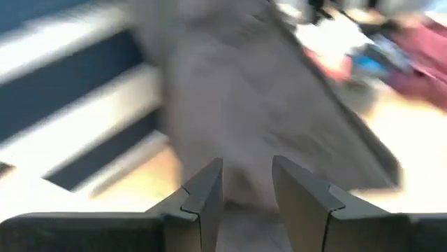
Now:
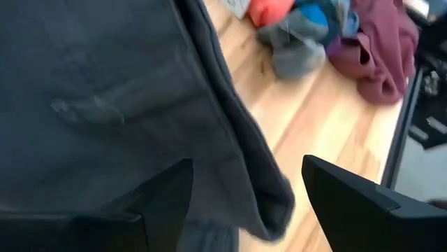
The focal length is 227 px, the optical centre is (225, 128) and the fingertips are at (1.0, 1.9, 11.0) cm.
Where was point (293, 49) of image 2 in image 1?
[356, 92]
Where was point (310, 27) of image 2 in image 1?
[368, 73]
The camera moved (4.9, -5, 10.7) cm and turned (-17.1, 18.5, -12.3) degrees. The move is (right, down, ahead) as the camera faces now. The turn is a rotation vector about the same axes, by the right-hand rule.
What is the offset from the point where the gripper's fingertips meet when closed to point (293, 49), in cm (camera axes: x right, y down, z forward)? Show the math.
In image 1: (356, 92)
Lens distortion: small
Corrected for the turn = (356, 92) rotated by (17.1, -18.5, 12.3) degrees = (288, 47)
Disparity in x = 288 − 293 = -5 px, too small to triangulate
Estimated depth ≈ 29.6 cm
Right of the camera = (x − centre x) × depth / focal length = (293 − 225) × 29.6 / 227 = 8.9 cm
Down from the camera = (y − centre y) × depth / focal length = (49 − 128) × 29.6 / 227 = -10.3 cm
Offset = (right, down, depth) − fingertips = (8.9, -10.3, 29.6) − (1.0, 1.9, 11.0) = (7.9, -12.2, 18.6) cm
Between the fingers? no
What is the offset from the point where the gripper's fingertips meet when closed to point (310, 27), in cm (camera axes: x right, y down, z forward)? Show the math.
In image 1: (368, 73)
Lens distortion: small
Corrected for the turn = (368, 73) rotated by (17.1, -18.5, 12.3) degrees = (303, 32)
Disparity in x = 303 − 310 = -7 px, too small to triangulate
Estimated depth ≈ 28.9 cm
Right of the camera ≈ 11.0 cm
Down from the camera ≈ -12.9 cm
Offset = (right, down, depth) − fingertips = (11.0, -12.9, 28.9) − (1.0, 1.9, 11.0) = (10.0, -14.8, 17.9) cm
Between the fingers? no
